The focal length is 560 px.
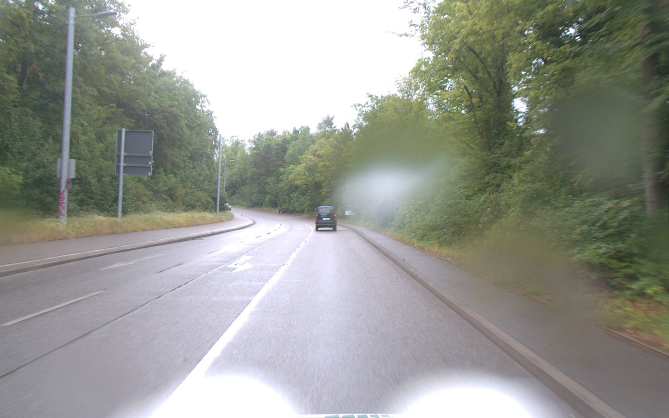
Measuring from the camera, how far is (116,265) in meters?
14.9

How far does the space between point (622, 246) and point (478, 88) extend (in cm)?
1278

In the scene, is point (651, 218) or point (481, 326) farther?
point (651, 218)

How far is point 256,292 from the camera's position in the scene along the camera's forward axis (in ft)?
34.5

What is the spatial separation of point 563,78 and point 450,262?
5618 millimetres

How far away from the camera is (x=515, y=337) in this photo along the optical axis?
629 cm

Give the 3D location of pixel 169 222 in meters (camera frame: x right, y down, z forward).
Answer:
(-11.14, 1.07, 36.80)

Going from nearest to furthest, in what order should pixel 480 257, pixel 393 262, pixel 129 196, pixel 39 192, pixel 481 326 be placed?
1. pixel 481 326
2. pixel 480 257
3. pixel 393 262
4. pixel 39 192
5. pixel 129 196

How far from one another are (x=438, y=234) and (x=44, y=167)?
1609cm

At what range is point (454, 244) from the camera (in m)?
20.1

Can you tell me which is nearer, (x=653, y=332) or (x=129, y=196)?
(x=653, y=332)

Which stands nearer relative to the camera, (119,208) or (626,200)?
(626,200)

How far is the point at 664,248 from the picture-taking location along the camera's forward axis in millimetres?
8605

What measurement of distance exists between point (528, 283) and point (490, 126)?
42.0ft

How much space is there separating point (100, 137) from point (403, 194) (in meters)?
21.0

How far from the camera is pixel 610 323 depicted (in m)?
6.86

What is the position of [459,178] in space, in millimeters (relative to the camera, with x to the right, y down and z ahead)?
(4860, -1056, 22989)

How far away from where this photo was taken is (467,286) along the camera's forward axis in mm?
10545

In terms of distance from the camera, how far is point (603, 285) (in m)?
9.27

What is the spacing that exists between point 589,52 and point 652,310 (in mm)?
3897

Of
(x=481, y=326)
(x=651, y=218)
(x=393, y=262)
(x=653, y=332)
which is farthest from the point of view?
(x=393, y=262)

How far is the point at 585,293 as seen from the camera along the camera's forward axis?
28.5ft

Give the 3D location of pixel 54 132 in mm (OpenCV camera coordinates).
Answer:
(-13944, -3386, 27522)
